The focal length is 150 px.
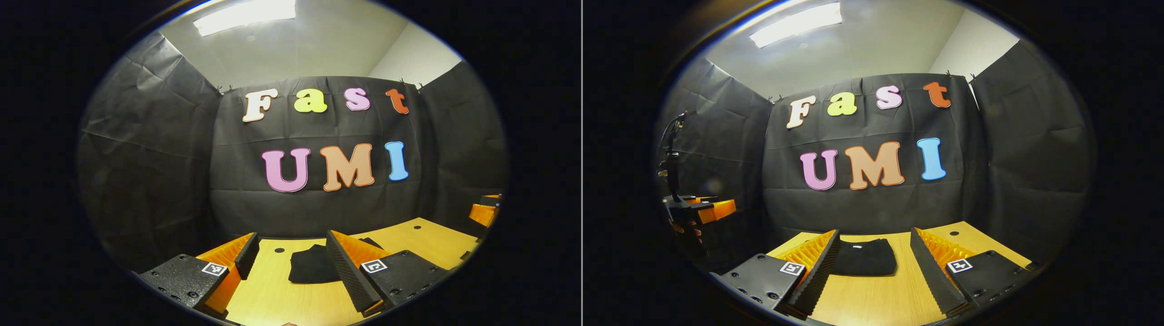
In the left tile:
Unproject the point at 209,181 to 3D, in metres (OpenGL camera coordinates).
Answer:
(-0.573, -0.133, -0.891)

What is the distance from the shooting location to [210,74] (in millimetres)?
1628

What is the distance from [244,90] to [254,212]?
110.3cm

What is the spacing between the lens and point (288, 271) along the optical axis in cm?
40.7

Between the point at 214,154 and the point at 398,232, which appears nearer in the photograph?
the point at 398,232

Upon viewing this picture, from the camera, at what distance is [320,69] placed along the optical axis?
5.511 feet

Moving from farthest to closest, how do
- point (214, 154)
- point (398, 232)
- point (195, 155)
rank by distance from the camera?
point (214, 154) > point (195, 155) > point (398, 232)

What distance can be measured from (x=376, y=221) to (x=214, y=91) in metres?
1.614

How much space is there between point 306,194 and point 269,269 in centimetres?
51.5

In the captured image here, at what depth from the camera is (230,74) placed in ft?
5.636

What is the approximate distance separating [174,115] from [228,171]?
1.813ft

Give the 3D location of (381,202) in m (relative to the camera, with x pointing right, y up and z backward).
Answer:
(0.551, -0.259, -0.722)

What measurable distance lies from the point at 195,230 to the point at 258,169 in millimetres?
593

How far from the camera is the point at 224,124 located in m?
1.006

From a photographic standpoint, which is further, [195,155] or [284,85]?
[284,85]

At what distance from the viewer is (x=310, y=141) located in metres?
0.857

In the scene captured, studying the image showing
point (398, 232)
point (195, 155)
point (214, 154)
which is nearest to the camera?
point (398, 232)

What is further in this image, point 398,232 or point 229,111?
point 229,111

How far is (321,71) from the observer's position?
5.583ft

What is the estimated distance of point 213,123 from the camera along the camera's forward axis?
969mm

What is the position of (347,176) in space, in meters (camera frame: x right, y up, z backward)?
(0.328, -0.076, -0.784)

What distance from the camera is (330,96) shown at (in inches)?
34.61

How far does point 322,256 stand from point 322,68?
240.2 centimetres
